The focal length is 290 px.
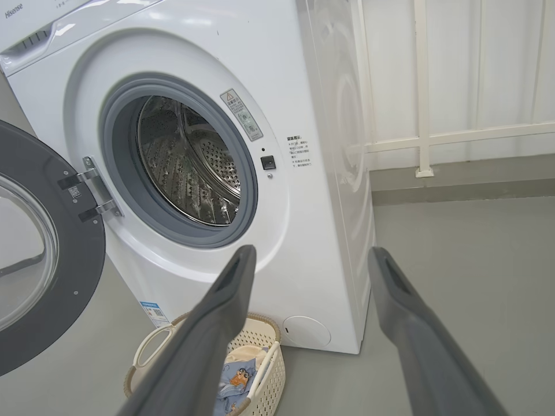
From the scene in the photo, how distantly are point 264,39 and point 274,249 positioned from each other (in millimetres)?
336

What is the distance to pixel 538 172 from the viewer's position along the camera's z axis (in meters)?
0.95

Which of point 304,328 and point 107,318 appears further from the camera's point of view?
point 107,318

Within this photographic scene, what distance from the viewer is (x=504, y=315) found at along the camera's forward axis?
587 mm

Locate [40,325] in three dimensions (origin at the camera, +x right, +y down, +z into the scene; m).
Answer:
(-0.443, 0.220, 0.557)

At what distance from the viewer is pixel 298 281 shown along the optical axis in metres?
0.54

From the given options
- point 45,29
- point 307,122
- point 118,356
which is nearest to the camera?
point 307,122

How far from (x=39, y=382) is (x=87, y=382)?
0.530 feet

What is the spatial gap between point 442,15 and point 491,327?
1.02m

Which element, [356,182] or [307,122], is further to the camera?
[356,182]

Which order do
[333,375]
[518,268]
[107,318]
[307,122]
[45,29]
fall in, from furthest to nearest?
[107,318], [518,268], [333,375], [45,29], [307,122]

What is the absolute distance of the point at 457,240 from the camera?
33.63 inches

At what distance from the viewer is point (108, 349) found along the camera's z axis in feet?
2.75

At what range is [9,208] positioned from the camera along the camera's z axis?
1.647ft

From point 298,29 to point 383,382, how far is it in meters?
0.62

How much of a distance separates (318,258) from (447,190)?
82.9 cm

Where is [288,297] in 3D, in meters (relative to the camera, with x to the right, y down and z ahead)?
(0.022, 0.181, 0.576)

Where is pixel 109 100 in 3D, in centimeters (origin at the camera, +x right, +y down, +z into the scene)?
(-29.0, -18.7, 51.5)

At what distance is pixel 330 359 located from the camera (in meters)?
0.62

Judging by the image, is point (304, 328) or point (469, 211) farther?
point (469, 211)

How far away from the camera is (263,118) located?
1.391ft

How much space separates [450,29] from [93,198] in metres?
1.22

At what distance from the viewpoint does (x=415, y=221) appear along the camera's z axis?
1006mm
